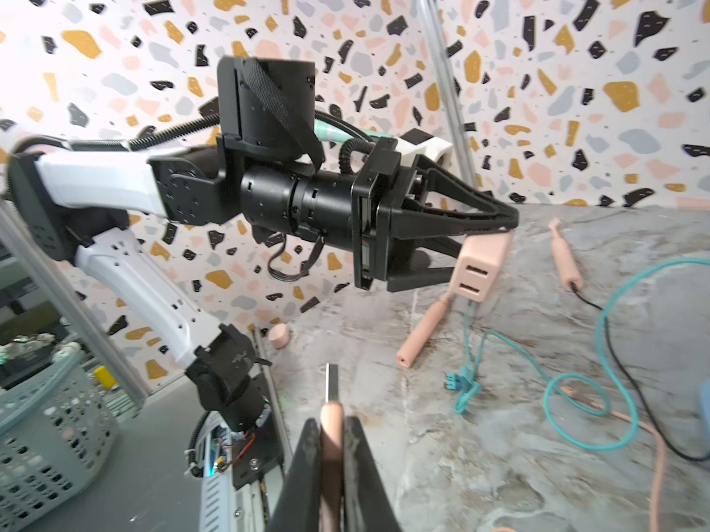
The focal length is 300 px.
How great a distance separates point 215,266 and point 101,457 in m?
0.390

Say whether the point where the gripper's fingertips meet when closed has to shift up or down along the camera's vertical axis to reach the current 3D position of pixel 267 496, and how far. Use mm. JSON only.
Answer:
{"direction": "down", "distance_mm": 210}

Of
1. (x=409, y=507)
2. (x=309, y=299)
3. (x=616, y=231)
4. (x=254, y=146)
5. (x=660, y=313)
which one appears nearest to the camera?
(x=254, y=146)

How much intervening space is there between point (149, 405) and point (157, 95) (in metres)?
0.627

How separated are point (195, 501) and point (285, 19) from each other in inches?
33.98

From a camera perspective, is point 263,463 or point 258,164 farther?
point 263,463

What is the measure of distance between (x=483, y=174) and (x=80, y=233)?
2.979ft

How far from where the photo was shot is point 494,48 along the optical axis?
694 millimetres

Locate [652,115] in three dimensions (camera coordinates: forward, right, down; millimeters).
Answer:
(537, 494, -234)

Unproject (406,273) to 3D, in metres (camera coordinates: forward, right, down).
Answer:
(0.234, 0.039, 0.005)

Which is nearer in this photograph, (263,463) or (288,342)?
(263,463)

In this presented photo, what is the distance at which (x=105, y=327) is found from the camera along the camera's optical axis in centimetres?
61.7

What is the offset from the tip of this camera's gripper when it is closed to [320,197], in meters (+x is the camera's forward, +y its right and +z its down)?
(0.125, -0.020, -0.097)

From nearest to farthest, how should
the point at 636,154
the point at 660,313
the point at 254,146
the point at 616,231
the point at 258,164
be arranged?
the point at 254,146 < the point at 258,164 < the point at 660,313 < the point at 616,231 < the point at 636,154

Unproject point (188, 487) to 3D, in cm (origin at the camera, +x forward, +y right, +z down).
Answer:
(40.4, -23.5, 28.9)

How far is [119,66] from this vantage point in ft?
1.839

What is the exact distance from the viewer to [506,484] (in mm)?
283

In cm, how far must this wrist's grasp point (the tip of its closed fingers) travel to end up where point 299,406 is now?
40.5

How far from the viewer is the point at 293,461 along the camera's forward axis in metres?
0.074

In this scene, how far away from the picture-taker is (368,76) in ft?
2.489

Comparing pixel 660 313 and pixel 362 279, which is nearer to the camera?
pixel 362 279

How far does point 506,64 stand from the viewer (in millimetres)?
689

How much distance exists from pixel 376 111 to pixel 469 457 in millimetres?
734

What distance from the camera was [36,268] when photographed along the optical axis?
0.530 m

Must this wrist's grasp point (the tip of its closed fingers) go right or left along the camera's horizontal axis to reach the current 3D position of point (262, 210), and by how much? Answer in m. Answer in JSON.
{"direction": "left", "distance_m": 0.069}

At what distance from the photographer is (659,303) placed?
39.1 centimetres

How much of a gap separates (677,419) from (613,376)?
54mm
